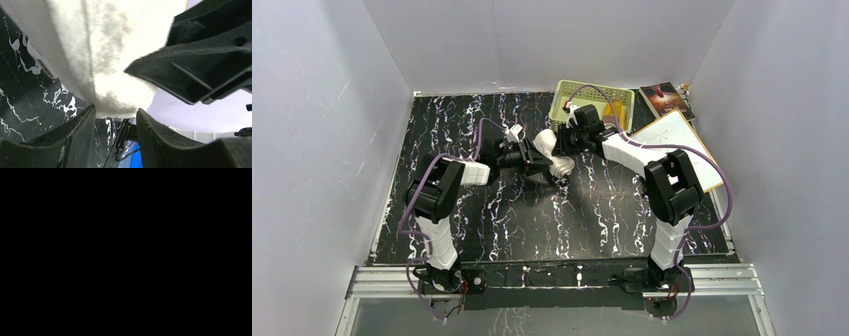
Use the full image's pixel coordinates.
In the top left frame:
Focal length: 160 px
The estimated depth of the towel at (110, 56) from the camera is 92 mm.
